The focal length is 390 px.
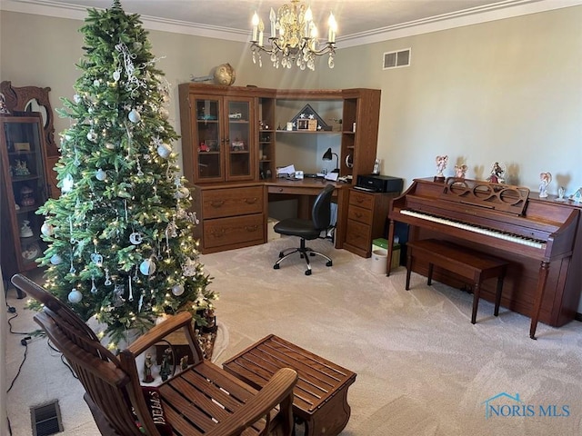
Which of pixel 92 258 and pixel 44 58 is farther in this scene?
pixel 44 58

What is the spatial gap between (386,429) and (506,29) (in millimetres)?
3172

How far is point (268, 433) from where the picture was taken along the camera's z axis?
1399mm

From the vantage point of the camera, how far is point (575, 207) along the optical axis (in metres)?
2.66

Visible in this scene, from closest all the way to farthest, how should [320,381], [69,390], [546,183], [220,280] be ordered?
[320,381]
[69,390]
[546,183]
[220,280]

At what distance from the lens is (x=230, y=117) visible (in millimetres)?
4301

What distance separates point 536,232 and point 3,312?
12.1 ft

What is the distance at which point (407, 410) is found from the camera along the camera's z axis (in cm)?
206

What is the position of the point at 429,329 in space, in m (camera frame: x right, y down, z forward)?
(1.02, 0.82, 2.85)

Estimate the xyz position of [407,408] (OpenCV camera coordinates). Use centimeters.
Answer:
(62, 102, 207)

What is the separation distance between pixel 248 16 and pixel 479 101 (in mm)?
2287

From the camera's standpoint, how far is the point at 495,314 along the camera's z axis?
3.07 metres

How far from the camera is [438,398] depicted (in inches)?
84.4

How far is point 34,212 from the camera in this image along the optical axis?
11.1ft

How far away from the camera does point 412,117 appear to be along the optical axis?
4.02 metres

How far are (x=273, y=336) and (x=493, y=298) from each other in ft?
7.04

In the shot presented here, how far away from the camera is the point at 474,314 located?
2916mm

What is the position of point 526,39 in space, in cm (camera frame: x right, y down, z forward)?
(187, -142, 307)

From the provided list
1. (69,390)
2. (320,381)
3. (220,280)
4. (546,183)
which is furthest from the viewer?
(220,280)

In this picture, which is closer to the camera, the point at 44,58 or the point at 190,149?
the point at 44,58

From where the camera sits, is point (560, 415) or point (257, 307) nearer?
point (560, 415)

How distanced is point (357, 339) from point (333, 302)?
1.88 ft

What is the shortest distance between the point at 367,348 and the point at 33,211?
3032 mm
